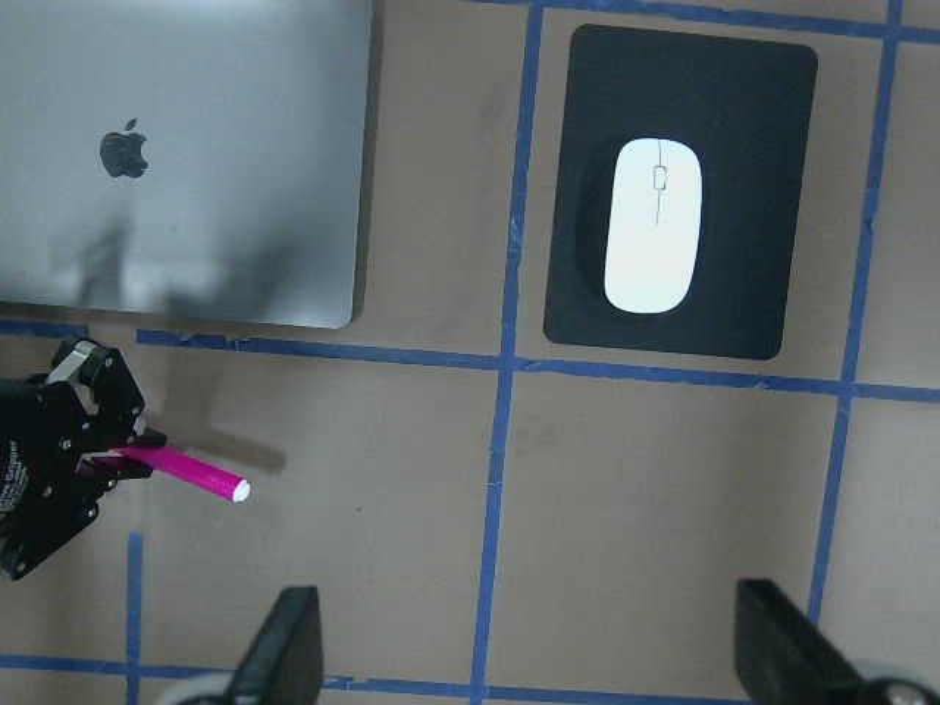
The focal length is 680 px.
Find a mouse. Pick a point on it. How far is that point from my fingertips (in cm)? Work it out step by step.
Where the fingertips would meet: pixel (523, 598), depth ~ 16.0 cm
Mouse: pixel (654, 226), depth ~ 43.8 cm
Ahead = object depth - fingertip depth = 43.8 - 16.0 = 27.8 cm
Right of the fingertips ~ 10.4 cm
Down from the fingertips ~ -13.8 cm
Straight-line distance = sqrt(ahead**2 + right**2 + down**2) = sqrt(27.8**2 + 10.4**2 + (-13.8)**2) = 32.7 cm
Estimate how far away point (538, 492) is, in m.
0.48
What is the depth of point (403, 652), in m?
0.49
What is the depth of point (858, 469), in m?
0.48
